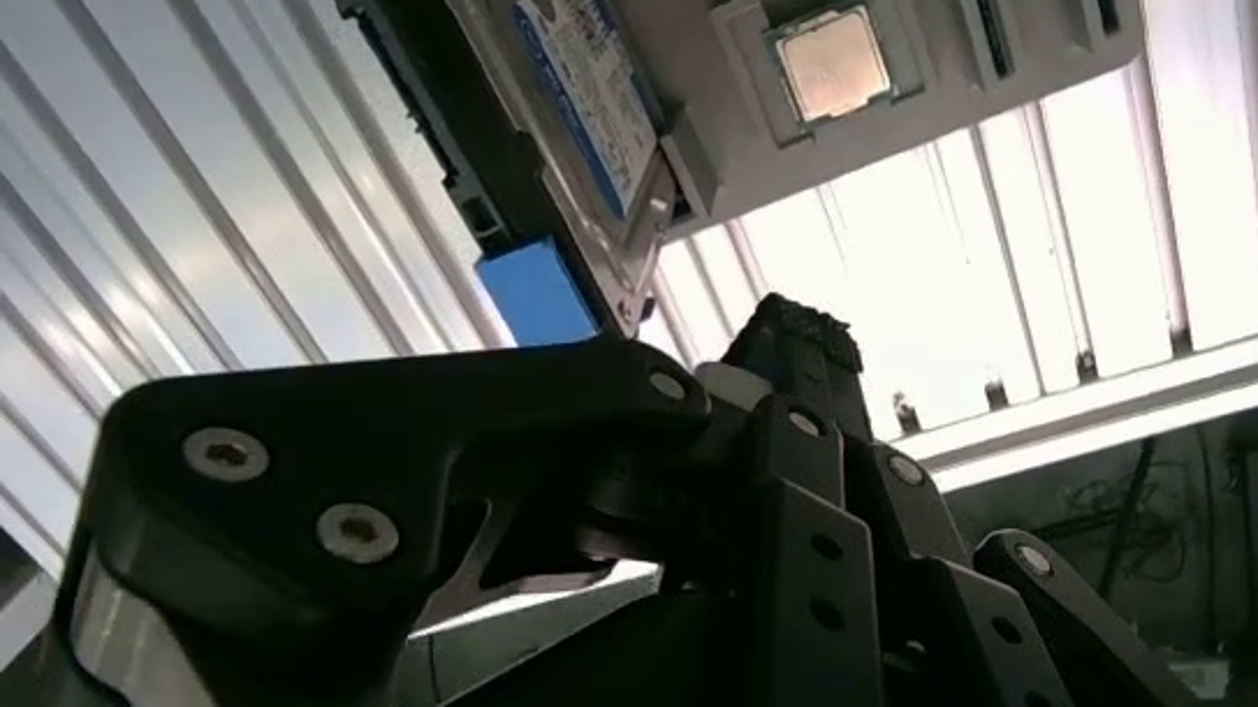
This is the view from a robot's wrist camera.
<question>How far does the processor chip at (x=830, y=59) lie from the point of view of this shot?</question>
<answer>31.6 centimetres</answer>
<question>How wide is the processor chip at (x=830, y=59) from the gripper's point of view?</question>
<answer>3.3 centimetres</answer>
